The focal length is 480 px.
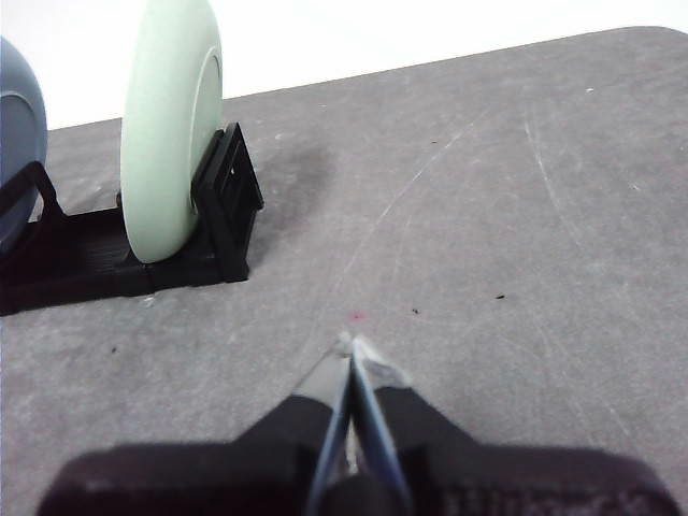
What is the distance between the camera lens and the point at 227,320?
320 millimetres

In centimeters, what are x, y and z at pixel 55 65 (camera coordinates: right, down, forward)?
(-42.8, -27.6, 69.9)

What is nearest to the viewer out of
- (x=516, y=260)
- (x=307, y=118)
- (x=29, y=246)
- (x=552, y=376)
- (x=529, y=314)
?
(x=552, y=376)

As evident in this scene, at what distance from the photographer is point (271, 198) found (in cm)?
45.0

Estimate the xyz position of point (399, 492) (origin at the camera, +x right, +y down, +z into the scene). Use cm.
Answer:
(0.7, 3.6, 7.3)

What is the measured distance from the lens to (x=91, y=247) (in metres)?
0.420

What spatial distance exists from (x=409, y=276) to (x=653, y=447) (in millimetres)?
164

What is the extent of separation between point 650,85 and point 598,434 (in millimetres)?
444

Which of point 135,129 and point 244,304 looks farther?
point 244,304

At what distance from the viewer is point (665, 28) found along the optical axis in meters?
0.661

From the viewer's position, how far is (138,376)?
0.956 ft

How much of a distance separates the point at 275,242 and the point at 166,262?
3.31 inches

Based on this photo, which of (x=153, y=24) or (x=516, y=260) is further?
(x=516, y=260)

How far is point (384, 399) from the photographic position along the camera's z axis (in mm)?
94

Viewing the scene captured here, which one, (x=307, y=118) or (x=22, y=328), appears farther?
(x=307, y=118)

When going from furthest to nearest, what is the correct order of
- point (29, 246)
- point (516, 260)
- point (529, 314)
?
point (29, 246), point (516, 260), point (529, 314)

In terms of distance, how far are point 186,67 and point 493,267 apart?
0.223m

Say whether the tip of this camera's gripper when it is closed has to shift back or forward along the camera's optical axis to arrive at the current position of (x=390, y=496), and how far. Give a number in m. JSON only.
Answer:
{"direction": "back", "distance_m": 0.055}

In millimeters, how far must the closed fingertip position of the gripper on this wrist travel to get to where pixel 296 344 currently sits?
164

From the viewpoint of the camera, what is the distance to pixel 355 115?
1.924 ft

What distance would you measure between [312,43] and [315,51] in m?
0.011

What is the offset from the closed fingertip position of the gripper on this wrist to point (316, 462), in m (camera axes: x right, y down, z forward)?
(-0.005, 0.006, -0.059)

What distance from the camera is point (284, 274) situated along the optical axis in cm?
35.2

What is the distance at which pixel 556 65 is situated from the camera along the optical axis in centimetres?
61.3

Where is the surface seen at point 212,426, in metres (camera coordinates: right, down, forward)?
(-0.073, 0.089, 0.254)

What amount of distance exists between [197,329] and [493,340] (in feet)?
0.611

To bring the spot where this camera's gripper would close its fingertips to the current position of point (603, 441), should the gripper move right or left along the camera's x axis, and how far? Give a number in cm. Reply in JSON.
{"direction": "right", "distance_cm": 11.0}
